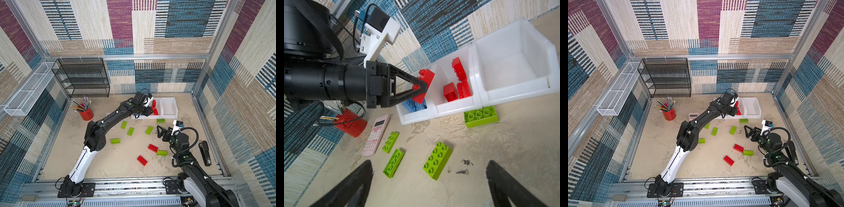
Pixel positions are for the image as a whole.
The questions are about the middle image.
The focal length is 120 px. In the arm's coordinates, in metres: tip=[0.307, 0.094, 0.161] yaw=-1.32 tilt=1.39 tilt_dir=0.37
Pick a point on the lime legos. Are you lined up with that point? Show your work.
Lime legos: at (437, 160)
Spot straight below the gripper: (482, 206)
Gap right in the image ≈ -0.060 m
Gap up in the image ≈ 0.072 m
Image right, in the arm's axes = (cos(yaw), sin(yaw)) = (cos(-1.32), sin(-1.32)) = (0.248, -0.969)
Image up, in the arm's axes = (-sin(yaw), cos(yaw)) = (0.969, 0.248)
Move = gap right × image right + gap up × image up = -0.060 × (0.248, -0.969) + 0.072 × (0.969, 0.248) = (0.055, 0.076) m
Target = tip + move = (0.307, 0.094) + (0.055, 0.076) = (0.362, 0.170) m
Distance to move = √(0.055² + 0.076²) = 0.094 m
Lined up (within 0.02 m)? 0.094 ≥ 0.02, so no
